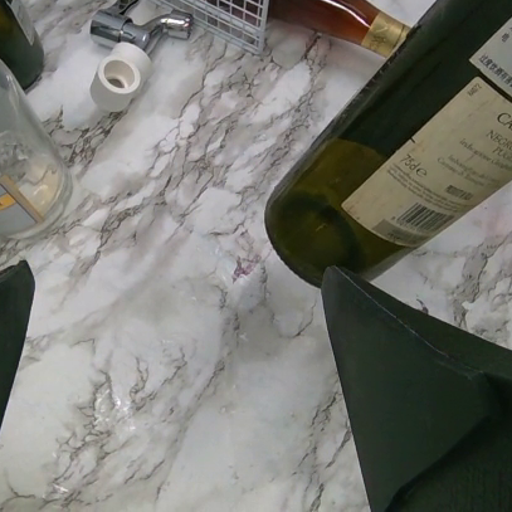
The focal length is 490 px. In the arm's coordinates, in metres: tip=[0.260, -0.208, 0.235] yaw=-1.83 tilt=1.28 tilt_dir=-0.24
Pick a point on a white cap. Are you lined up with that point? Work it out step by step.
White cap: pixel (123, 72)
Going straight down, the gripper lands at: (205, 363)
Error right in the picture ~ -0.062 m
Error up in the picture ~ 0.216 m
Picture right, in the arm's axes = (cos(yaw), sin(yaw)) = (cos(-1.83), sin(-1.83)) = (-0.256, -0.967)
Picture up, in the arm's axes = (-sin(yaw), cos(yaw)) = (0.967, -0.256)
Move = error right * picture right + error up * picture up = -0.062 * (-0.256, -0.967) + 0.216 * (0.967, -0.256) = (0.225, 0.005) m
Target = tip + move = (0.260, -0.208) + (0.225, 0.005) = (0.485, -0.203) m
Length of the move = sqrt(0.225**2 + 0.005**2) = 0.225 m
Lined up (within 0.02 m)? 0.225 >= 0.02, so no
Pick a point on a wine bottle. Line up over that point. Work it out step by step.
Wine bottle: pixel (489, 83)
Going straight down, the gripper lands at: (205, 363)
Error right in the picture ~ 0.107 m
Error up in the picture ~ 0.067 m
Picture right, in the arm's axes = (cos(yaw), sin(yaw)) = (cos(-1.83), sin(-1.83)) = (-0.256, -0.967)
Picture up, in the arm's axes = (-sin(yaw), cos(yaw)) = (0.967, -0.256)
Move = error right * picture right + error up * picture up = 0.107 * (-0.256, -0.967) + 0.067 * (0.967, -0.256) = (0.037, -0.121) m
Target = tip + move = (0.260, -0.208) + (0.037, -0.121) = (0.297, -0.329) m
Length of the move = sqrt(0.037**2 + (-0.121)**2) = 0.127 m
Lined up to begin with (within 0.02 m)? 0.127 >= 0.02, so no
